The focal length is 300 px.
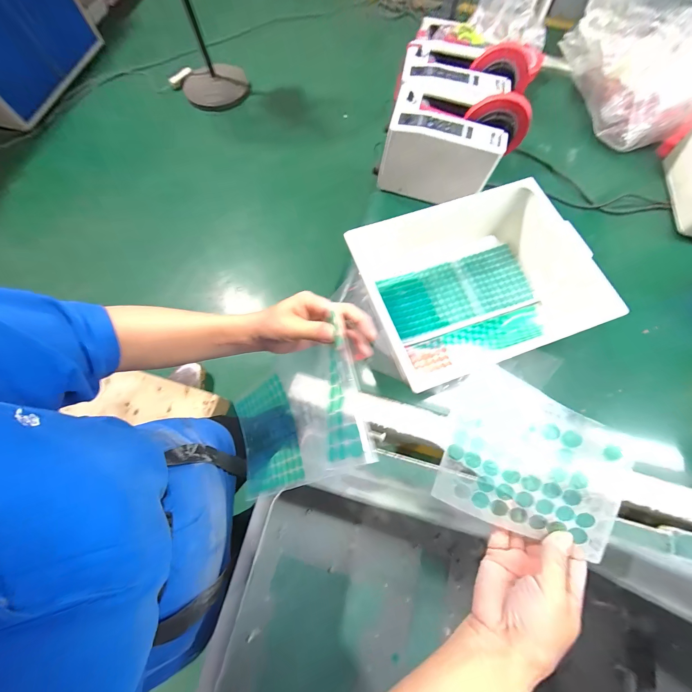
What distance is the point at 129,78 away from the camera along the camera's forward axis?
1913 mm

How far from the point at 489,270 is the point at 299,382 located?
1.402 feet

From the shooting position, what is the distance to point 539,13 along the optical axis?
30.16 inches

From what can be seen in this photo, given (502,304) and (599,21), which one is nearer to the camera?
(502,304)

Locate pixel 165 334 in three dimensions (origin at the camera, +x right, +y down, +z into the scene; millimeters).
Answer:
(-194, -12, 316)

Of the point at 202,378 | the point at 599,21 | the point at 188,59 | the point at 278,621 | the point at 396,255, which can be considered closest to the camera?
the point at 278,621

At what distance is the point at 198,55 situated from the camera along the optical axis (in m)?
1.72

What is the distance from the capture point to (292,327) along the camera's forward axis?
0.949ft

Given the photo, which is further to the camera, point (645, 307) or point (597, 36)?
point (597, 36)

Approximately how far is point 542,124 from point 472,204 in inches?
21.67

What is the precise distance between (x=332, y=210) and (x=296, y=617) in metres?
1.85

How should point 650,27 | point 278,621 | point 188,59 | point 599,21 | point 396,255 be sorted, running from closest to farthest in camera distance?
point 278,621, point 396,255, point 650,27, point 599,21, point 188,59

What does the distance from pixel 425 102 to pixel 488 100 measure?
11.2 centimetres

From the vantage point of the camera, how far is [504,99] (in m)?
0.52

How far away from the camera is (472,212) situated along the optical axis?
1.778ft

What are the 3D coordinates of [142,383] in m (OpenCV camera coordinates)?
(-0.771, 0.142, 1.121)

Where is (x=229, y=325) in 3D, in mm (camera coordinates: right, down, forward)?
(-122, -21, 311)

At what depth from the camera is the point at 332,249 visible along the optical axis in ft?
6.38

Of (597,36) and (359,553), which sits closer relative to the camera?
(359,553)

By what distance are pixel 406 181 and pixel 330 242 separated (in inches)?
53.68

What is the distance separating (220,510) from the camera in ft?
1.41

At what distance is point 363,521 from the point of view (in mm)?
461

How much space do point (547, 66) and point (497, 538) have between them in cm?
110.1
